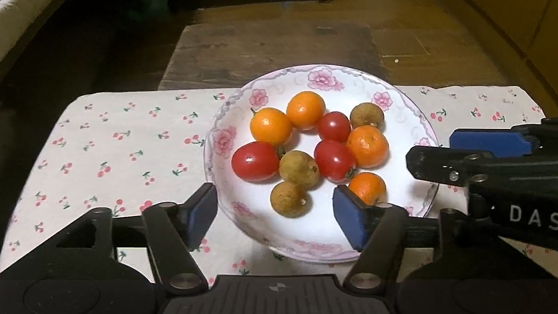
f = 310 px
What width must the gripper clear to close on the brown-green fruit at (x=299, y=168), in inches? 1.3 in
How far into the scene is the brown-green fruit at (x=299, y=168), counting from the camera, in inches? 8.6 in
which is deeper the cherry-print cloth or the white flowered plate the cherry-print cloth
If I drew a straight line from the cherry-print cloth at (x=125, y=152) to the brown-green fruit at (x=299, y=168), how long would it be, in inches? 6.7 in
